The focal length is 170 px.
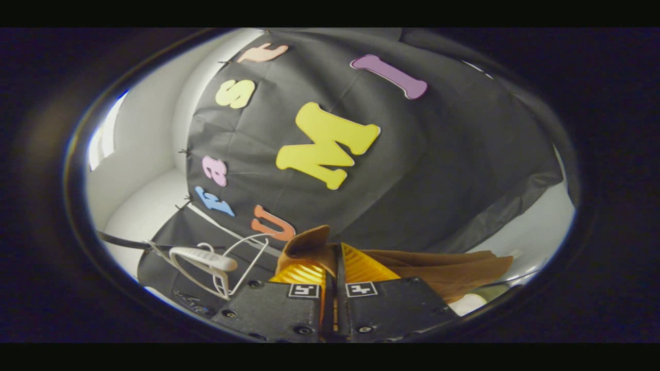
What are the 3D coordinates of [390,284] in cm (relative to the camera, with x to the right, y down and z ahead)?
(3.4, 5.0, 7.5)

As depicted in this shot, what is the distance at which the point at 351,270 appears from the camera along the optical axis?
10.1cm

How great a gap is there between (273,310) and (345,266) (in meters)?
0.061

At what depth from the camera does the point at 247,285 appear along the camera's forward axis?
0.240 ft

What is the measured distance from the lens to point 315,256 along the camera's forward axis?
0.384 feet

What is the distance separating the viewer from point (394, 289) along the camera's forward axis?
70 mm

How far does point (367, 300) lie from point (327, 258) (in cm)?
5.4

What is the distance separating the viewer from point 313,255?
0.118 metres

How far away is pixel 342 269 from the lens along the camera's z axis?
100 millimetres

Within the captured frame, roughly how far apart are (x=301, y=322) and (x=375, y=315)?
0.031 metres

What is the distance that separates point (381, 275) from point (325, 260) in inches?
1.58

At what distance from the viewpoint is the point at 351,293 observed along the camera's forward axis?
0.231ft

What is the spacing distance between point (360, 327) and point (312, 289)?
0.035 meters

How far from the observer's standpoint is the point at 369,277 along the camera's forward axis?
0.092m

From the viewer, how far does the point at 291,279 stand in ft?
0.303

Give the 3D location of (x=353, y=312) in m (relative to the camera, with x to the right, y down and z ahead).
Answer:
(0.012, 0.054, 0.057)

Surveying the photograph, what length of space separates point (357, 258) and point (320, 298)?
5.4 centimetres

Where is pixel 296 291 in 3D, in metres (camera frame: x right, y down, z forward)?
(-0.014, 0.051, 0.072)
